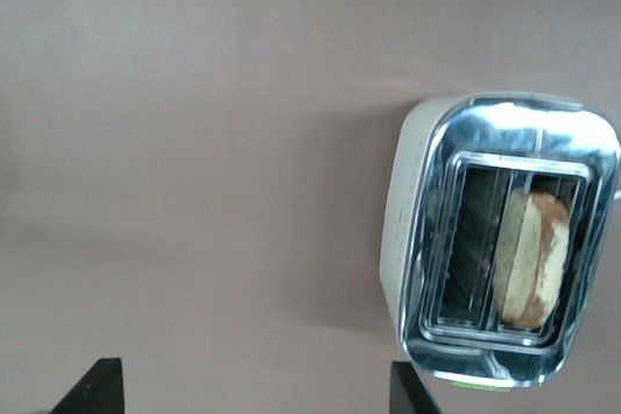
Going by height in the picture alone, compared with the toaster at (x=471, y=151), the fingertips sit lower.
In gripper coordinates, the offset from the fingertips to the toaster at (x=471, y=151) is 0.155 metres to the right, 0.080 metres up and 0.202 metres forward.
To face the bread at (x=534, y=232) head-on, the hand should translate 0.194 metres to the right and 0.020 metres up.
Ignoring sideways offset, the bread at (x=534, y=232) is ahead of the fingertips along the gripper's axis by 0.173 metres.
